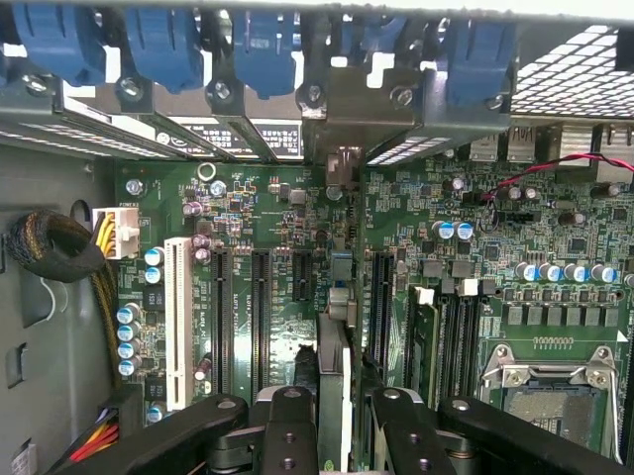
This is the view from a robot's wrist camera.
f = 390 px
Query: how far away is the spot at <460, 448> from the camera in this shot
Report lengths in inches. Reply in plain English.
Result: The range from the camera to the spot at <460, 448> is 3.6 in.
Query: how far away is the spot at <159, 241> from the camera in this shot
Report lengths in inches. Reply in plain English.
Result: The range from the camera to the spot at <159, 241> is 7.7 in.
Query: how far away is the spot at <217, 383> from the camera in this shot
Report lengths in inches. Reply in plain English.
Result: The range from the camera to the spot at <217, 383> is 8.0 in.
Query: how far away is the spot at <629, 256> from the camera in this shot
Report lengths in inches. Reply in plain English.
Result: The range from the camera to the spot at <629, 256> is 8.0 in.
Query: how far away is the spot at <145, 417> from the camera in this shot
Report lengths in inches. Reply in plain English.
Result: The range from the camera to the spot at <145, 417> is 7.9 in.
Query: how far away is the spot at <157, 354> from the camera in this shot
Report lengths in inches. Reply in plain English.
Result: The range from the camera to the spot at <157, 354> is 7.9 in.
